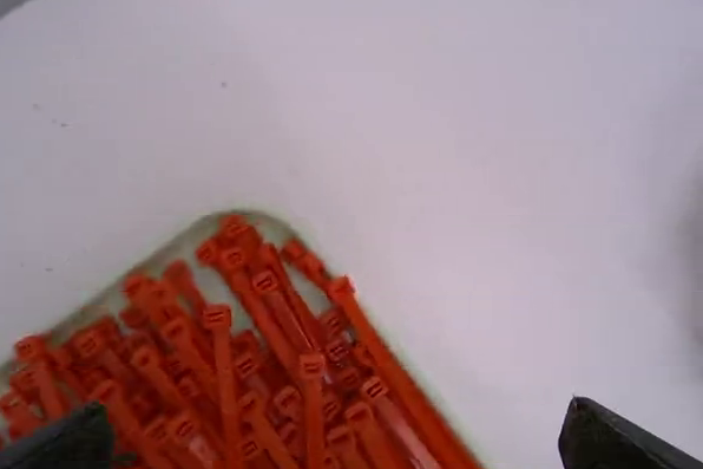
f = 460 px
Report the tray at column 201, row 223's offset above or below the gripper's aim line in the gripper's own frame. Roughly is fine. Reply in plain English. In the eye-in-hand camera, the up/down gap between the gripper's aim and the tray at column 201, row 223 is 4 mm up.
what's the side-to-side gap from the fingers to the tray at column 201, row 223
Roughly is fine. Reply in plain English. Centering the tool tip on the tray at column 201, row 223 calls for a sideways translation of 54 mm left.
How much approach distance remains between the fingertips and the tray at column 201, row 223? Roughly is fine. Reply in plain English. Along the tool axis, the tray at column 201, row 223 sits beyond the tool tip by 101 mm.
